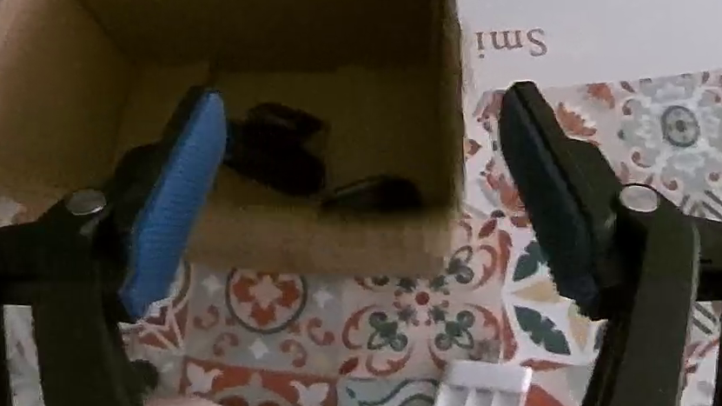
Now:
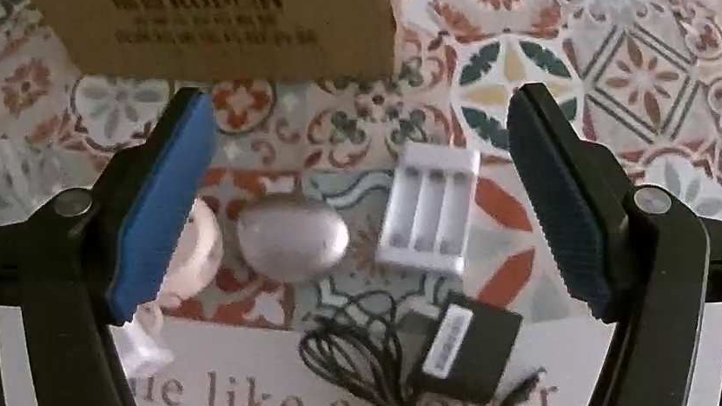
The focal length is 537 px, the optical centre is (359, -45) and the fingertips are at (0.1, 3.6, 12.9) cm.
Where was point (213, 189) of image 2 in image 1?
[239, 389]
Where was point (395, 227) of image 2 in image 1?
out of view
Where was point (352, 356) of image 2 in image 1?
out of view
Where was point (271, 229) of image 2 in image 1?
out of view
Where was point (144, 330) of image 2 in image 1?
out of view
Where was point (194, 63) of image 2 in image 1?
[210, 246]
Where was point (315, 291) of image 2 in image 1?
out of view
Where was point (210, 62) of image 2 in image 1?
[230, 245]
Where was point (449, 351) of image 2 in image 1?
out of view
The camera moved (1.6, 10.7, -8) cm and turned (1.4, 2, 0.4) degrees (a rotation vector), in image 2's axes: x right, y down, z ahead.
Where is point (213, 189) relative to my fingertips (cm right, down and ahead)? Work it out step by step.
In image 1: (239, 389)
Lens distortion: too large to triangulate
Depth ≈ 29.3 cm
Right of the camera ≈ -8.8 cm
Down from the camera ≈ 14.0 cm
From the fingertips = (right, down, depth) - fingertips = (-8.8, 14.0, 29.3) - (0.1, 3.6, 12.9) = (-8.9, 10.4, 16.4) cm
Would closing now pinch that exact spot? no
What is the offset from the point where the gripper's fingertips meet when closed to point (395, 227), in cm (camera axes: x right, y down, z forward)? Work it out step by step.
In image 1: out of view, so can't triangulate
Depth ≈ 26.3 cm
Right of the camera ≈ 2.0 cm
Down from the camera ≈ 14.7 cm
From the fingertips = (right, down, depth) - fingertips = (2.0, 14.7, 26.3) - (0.1, 3.6, 12.9) = (1.9, 11.1, 13.4) cm
Would closing now pinch that exact spot? no
